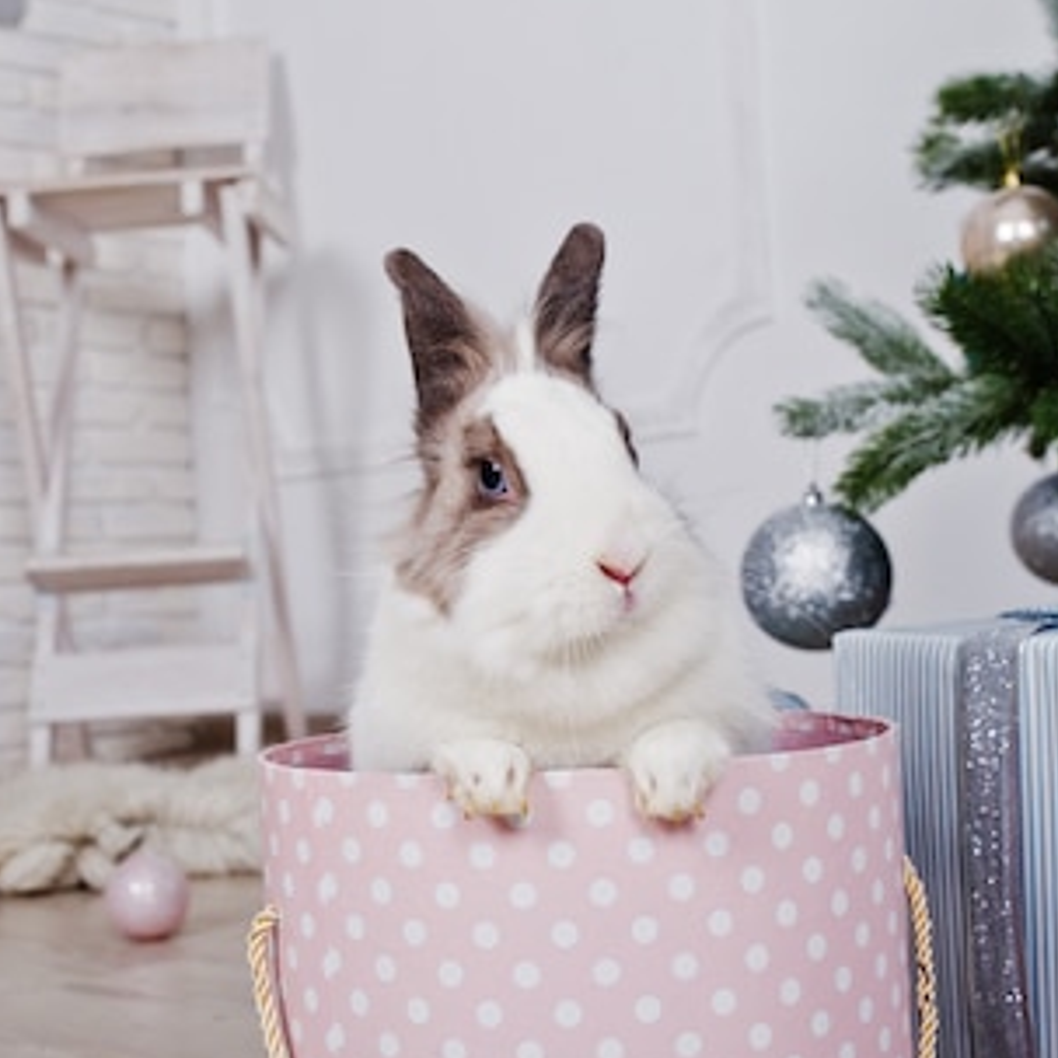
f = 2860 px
Q: Set the gripper width for the silver ornament ball seen at 815,574: how wide is it? (in centimeters) Format: JSON
A: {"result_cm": 8}
Q: Hey, which is nearer the camera, the silver ornament ball seen at 815,574 or the rabbit seen at 542,574? Format: JSON
A: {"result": "rabbit"}
